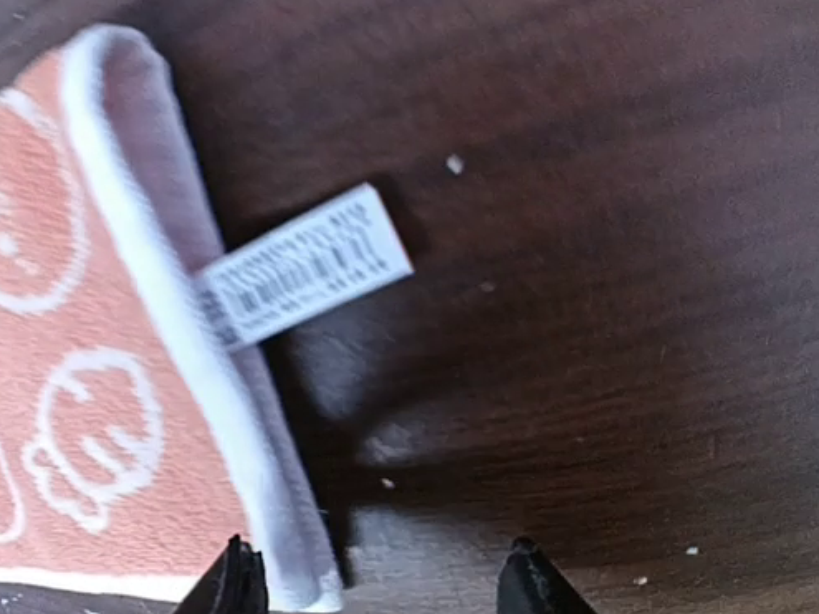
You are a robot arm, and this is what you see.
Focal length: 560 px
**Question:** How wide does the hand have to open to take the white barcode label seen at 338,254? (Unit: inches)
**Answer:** 0.6 in

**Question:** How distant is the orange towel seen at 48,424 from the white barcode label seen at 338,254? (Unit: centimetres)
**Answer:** 8.7 cm

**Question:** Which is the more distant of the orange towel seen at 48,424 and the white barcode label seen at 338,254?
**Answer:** the orange towel

